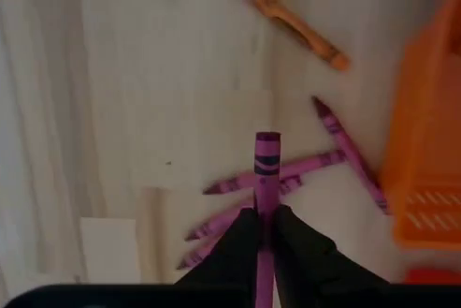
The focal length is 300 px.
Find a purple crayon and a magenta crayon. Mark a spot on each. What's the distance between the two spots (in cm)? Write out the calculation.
Purple crayon: pixel (332, 124), depth: about 18.1 cm
Magenta crayon: pixel (311, 163), depth: about 19.1 cm
Offset across the image: about 2.5 cm
Depth offset = 19.1 - 18.1 = 1.0 cm
Straight-line distance = sqrt(offset across the image^2 + depth offset^2) = sqrt(2.5^2 + 1.0^2) = 2.7 cm
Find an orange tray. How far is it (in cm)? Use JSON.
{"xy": [459, 176], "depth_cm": 19.2}
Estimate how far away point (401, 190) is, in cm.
14.1
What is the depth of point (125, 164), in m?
0.203
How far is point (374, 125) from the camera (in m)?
0.187
